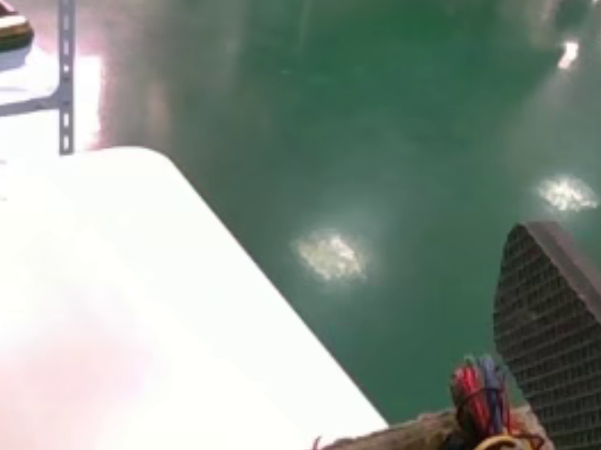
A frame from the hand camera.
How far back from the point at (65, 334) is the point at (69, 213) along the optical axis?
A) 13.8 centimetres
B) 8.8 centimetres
A) 13.8 centimetres
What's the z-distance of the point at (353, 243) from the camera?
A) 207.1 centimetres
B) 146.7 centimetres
A) 207.1 centimetres
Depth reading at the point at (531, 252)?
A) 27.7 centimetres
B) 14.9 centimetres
B) 14.9 centimetres
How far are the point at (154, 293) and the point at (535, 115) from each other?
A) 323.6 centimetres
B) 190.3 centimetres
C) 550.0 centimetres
B) 190.3 centimetres
